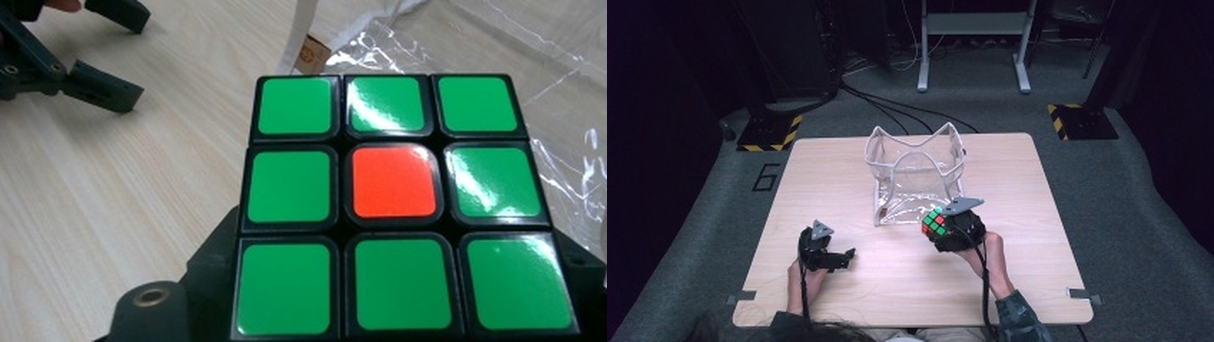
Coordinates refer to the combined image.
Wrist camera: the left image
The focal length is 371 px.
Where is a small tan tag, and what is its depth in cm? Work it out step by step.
Position in the image: (310, 54)
Opposite edges: (300, 51), (326, 64)
Size in pixels = √((326 - 300)² + (64 - 51)²) = 29 px
Physical size ≈ 1.9 cm
Depth = focal length × physical size / size in pixels = 371 × 1.9 / 29 = 24.3 cm
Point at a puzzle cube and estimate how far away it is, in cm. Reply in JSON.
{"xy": [398, 208], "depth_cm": 6.1}
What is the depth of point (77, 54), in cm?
29.0
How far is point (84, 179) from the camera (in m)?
0.229
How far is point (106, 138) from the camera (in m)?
0.246
